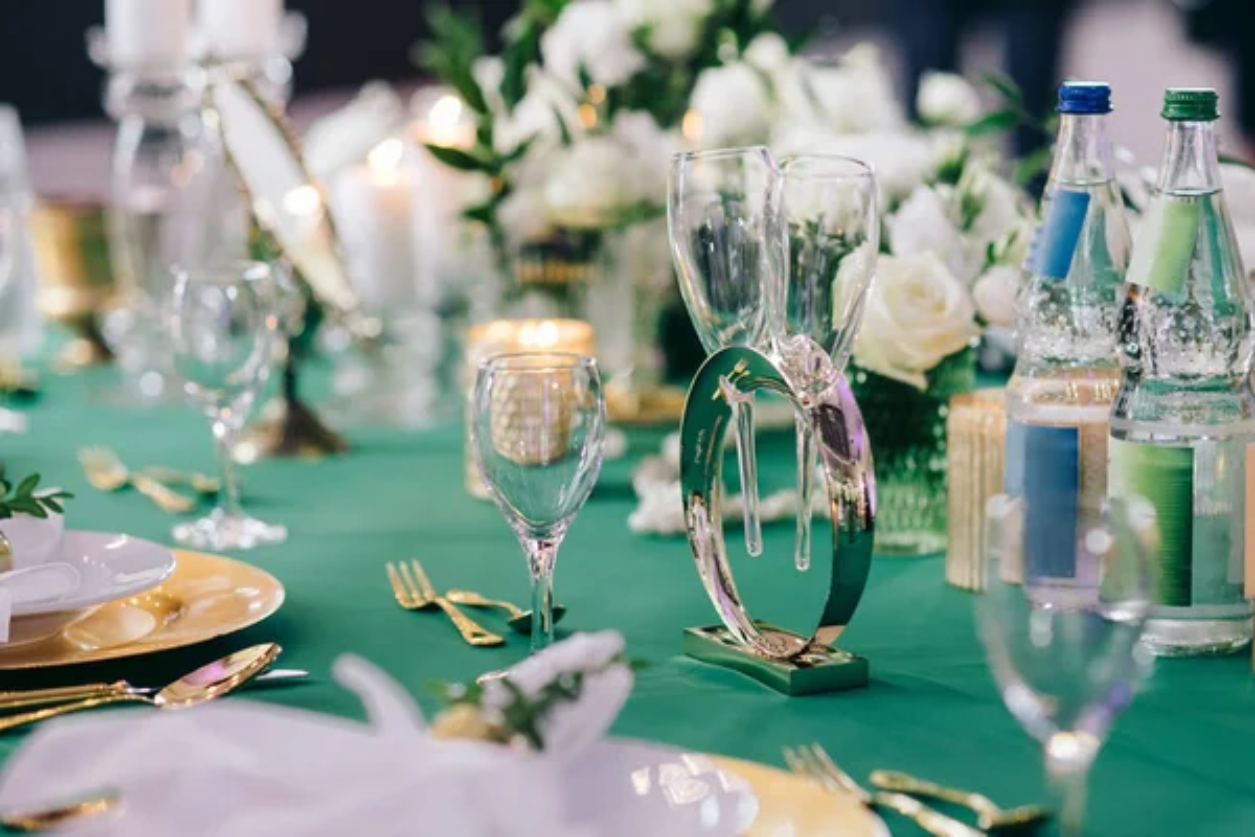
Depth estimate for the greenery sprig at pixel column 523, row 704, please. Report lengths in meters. 1.160 m
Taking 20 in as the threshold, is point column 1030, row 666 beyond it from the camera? Yes
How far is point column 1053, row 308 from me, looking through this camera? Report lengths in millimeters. 1546 mm
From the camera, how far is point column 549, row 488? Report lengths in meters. 1.430 m
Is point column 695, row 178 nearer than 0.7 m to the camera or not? No
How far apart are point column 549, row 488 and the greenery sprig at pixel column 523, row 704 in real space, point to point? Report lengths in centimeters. 28.3 cm
